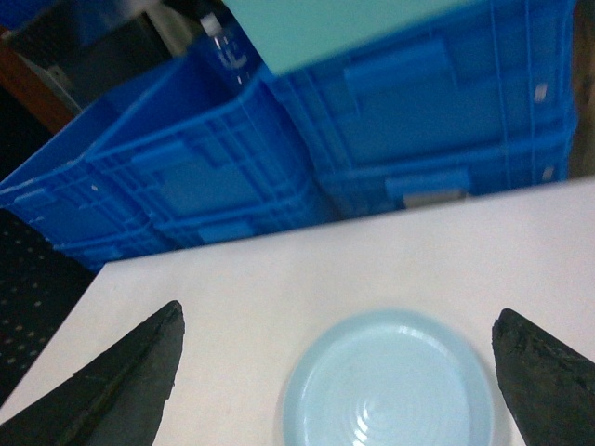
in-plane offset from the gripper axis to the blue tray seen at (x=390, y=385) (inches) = right 2.8, down 9.1
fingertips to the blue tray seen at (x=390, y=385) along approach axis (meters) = 0.155
